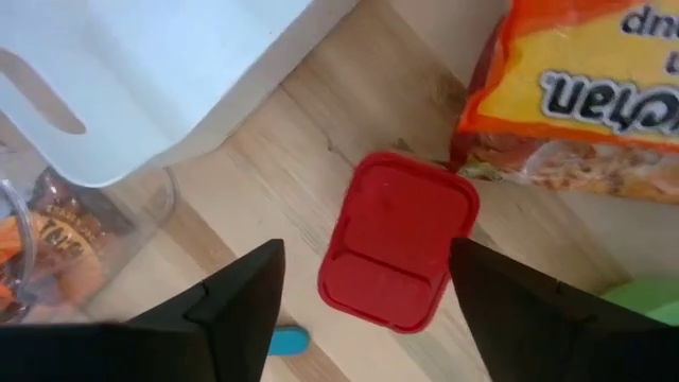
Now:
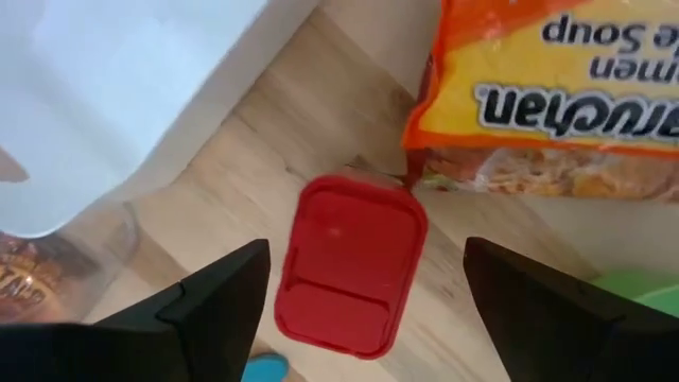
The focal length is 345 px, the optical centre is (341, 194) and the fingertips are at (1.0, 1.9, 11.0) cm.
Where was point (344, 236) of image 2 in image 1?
[396, 210]
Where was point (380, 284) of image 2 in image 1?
[425, 261]
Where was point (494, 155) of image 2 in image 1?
[546, 147]
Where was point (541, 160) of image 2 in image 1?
[593, 157]
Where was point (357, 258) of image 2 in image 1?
[406, 233]
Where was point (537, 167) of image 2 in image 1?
[587, 163]
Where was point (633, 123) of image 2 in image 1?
out of view
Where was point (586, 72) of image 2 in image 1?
[662, 67]
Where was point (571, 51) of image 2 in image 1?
[649, 44]
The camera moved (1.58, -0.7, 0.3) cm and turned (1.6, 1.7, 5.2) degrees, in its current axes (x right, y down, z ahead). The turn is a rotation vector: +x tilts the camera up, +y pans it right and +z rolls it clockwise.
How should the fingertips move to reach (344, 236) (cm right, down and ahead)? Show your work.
Same point in image 1: (396, 210)
Lens distortion: small
With the camera's turn undone = (396, 210) rotated by (-1.6, -1.7, -5.2) degrees = (387, 215)
Shift in x = 387 − 344 = 43 px
Pixels from centre = 387 − 341 = 46 px
Depth = (focal length × move right − pixels from centre × move ahead) ÷ shift = (345 × 1.58 − 46 × 0.3) ÷ 43 = (545.1 − 13.8) ÷ 43 = 531.3 ÷ 43 = 12.4 cm
Right of the camera = (x − centre x) × depth ÷ focal length = (344 − 341) × 12.4 ÷ 345 = 0.1 cm
Down from the camera = (y − centre y) × depth ÷ focal length = (236 − 194) × 12.4 ÷ 345 = 1.5 cm
From the fingertips = (right, down, depth) − fingertips = (0.1, 1.5, 12.4) − (1.0, 1.9, 11.0) = (-0.9, -0.4, 1.4) cm
Between the fingers? maybe
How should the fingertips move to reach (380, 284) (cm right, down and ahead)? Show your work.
Same point in image 1: (425, 261)
Lens distortion: small
With the camera's turn undone = (425, 261) rotated by (-1.6, -1.7, -5.2) degrees = (421, 263)
Shift in x = 421 − 380 = 41 px
Pixels from centre = 421 − 341 = 80 px
Depth = (focal length × move right − pixels from centre × move ahead) ÷ shift = (345 × 1.58 − 80 × 0.3) ÷ 41 = (545.1 − 24) ÷ 41 = 521.1 ÷ 41 = 12.7 cm
Right of the camera = (x − centre x) × depth ÷ focal length = (380 − 341) × 12.7 ÷ 345 = 1.4 cm
Down from the camera = (y − centre y) × depth ÷ focal length = (284 − 194) × 12.7 ÷ 345 = 3.3 cm
From the fingertips = (right, down, depth) − fingertips = (1.4, 3.3, 12.7) − (1.0, 1.9, 11.0) = (0.4, 1.4, 1.7) cm
Between the fingers? no
